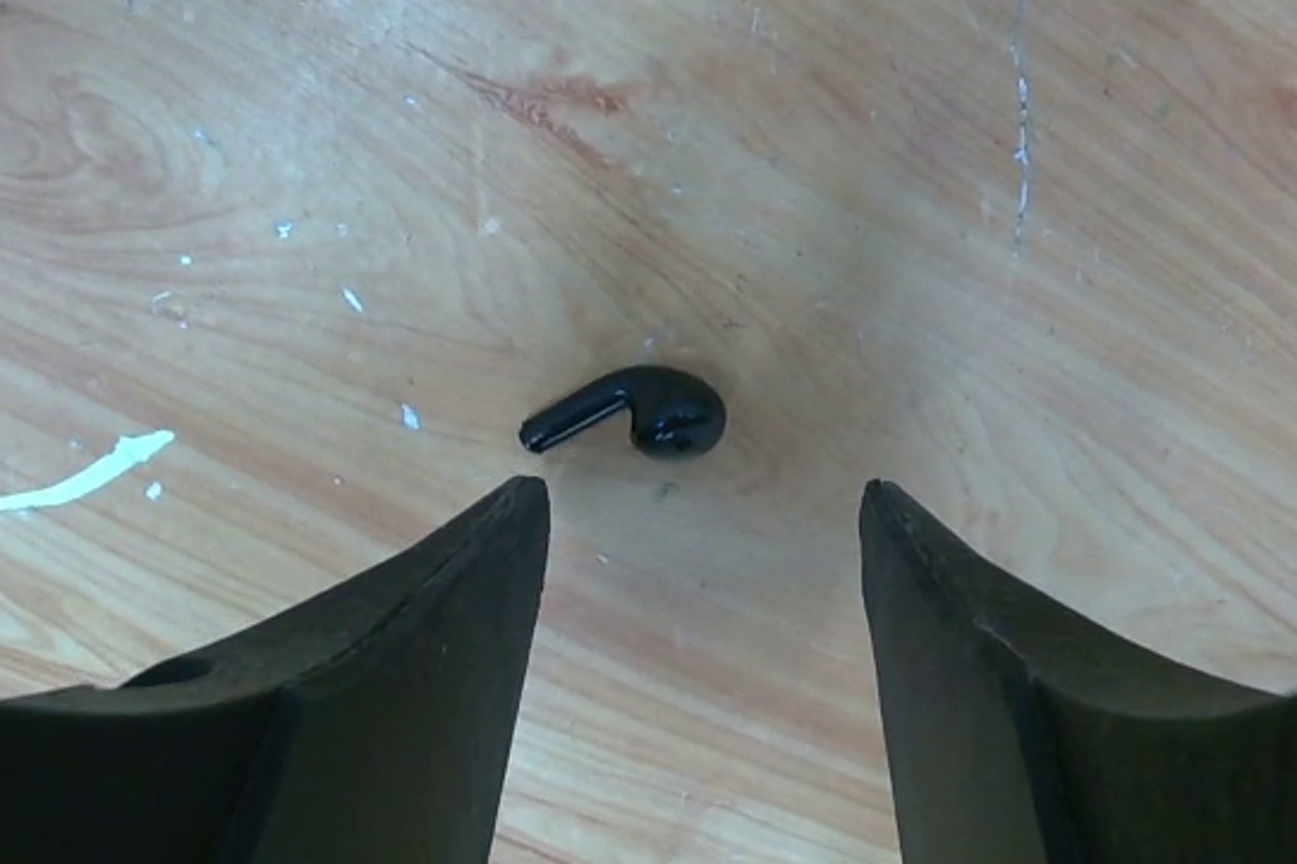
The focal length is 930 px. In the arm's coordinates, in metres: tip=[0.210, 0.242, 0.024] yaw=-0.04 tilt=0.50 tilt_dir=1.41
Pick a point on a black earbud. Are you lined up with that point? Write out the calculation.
Black earbud: pixel (678, 412)
Spot straight below the gripper: (700, 473)
Gap right in the image ≈ -0.004 m
Gap up in the image ≈ 0.014 m
Image right, in the arm's axes = (cos(yaw), sin(yaw)) = (cos(-0.04), sin(-0.04)) = (0.999, -0.040)
Image up, in the arm's axes = (-sin(yaw), cos(yaw)) = (0.040, 0.999)
Move = gap right × image right + gap up × image up = -0.004 × (0.999, -0.040) + 0.014 × (0.040, 0.999) = (-0.003, 0.014) m
Target = tip + move = (0.210, 0.242) + (-0.003, 0.014) = (0.207, 0.256) m
Distance to move = √((-0.003)² + 0.014²) = 0.014 m
Lined up (within 0.02 m)? 0.014 < 0.02, so yes
